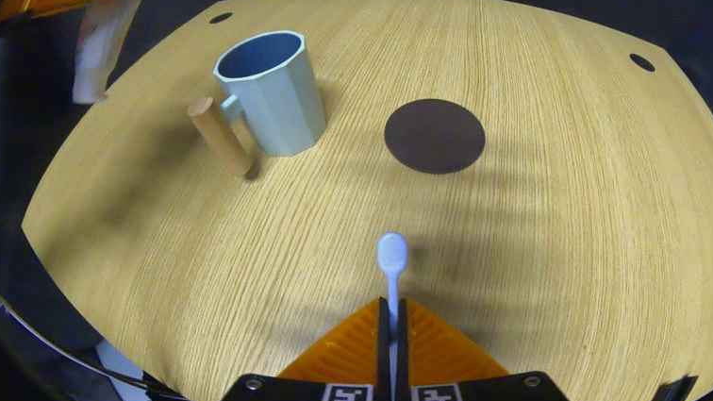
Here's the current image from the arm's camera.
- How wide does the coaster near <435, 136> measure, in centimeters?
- Roughly 8.8 cm
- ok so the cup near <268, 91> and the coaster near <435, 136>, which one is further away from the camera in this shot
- The coaster
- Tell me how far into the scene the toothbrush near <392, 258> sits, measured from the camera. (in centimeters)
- Roughly 13.7 cm
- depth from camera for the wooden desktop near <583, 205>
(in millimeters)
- Roughly 208 mm
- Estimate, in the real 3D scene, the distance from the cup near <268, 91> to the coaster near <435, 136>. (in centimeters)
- Roughly 14.2 cm
